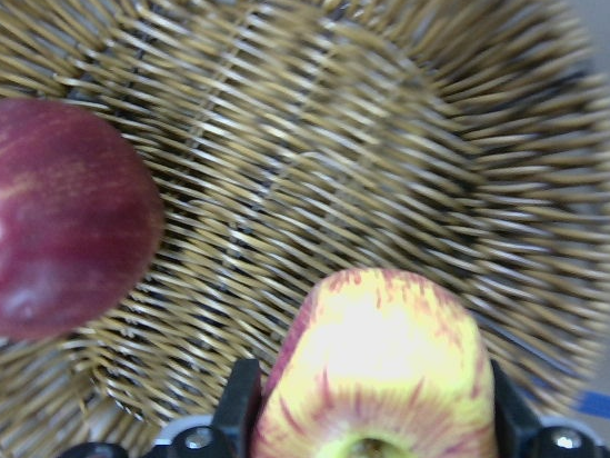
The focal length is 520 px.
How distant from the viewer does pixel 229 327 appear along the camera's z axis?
224 mm

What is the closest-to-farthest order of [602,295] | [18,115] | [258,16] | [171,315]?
1. [18,115]
2. [602,295]
3. [258,16]
4. [171,315]

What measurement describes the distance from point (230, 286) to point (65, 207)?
0.288 feet

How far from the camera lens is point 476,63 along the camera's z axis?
179 millimetres

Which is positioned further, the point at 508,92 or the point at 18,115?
the point at 508,92

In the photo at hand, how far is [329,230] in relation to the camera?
21.2 centimetres

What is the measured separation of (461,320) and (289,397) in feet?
0.148

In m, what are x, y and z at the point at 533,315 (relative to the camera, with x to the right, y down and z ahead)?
(0.084, 0.032, 0.190)

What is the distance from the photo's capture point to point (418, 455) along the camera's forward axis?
0.117 meters

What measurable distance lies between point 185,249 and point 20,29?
10.1 centimetres

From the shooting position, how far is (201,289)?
221mm

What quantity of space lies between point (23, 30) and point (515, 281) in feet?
0.666

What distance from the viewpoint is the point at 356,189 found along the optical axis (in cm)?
20.8

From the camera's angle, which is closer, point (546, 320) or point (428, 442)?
point (428, 442)

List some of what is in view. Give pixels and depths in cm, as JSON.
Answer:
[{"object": "dark red apple", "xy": [50, 219], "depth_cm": 14.1}]

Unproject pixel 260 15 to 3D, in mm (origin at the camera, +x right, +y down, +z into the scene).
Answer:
(-17, -81, 195)

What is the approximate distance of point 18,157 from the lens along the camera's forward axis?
138 mm

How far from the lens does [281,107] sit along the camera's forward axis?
0.667ft
